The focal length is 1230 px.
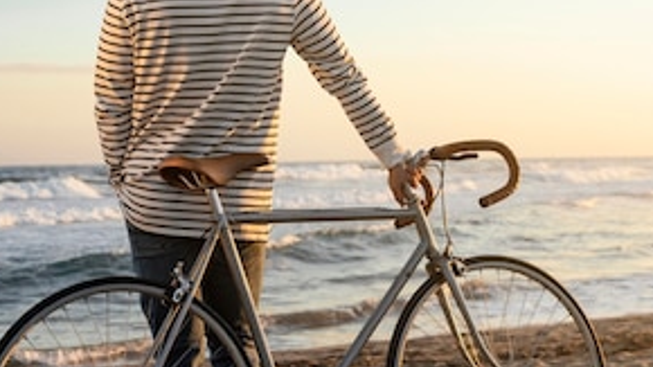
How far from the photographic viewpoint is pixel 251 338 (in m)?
3.36

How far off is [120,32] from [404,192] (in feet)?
2.87

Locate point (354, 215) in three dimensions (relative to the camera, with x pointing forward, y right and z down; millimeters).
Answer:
(3285, 76, 84)

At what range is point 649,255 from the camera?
1564 cm

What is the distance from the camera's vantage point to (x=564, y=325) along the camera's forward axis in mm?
8929

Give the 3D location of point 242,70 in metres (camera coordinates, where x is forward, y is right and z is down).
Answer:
(3.30, -0.22, -0.30)

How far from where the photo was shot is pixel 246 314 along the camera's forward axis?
3.30m

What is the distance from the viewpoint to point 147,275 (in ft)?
11.0

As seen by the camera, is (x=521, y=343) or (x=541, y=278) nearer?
(x=541, y=278)

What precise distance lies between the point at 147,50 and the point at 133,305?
0.68 metres

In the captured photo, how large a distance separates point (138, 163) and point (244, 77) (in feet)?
1.18

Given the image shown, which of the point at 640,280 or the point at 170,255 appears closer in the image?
the point at 170,255

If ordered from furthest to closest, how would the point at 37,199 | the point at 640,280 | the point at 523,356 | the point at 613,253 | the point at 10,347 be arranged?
the point at 37,199 → the point at 613,253 → the point at 640,280 → the point at 523,356 → the point at 10,347

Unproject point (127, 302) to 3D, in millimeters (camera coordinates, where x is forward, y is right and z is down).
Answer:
(3329, -523, 316)

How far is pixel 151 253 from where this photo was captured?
331cm

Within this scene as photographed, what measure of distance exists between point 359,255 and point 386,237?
1962mm

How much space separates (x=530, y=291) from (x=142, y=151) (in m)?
1.23

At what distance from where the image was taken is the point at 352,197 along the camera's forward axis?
3213 centimetres

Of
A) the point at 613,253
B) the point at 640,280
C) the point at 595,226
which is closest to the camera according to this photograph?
the point at 640,280

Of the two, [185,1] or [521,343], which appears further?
[521,343]

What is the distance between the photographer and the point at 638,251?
1630 centimetres

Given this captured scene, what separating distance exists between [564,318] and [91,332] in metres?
3.47

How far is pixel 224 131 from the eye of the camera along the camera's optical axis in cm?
329
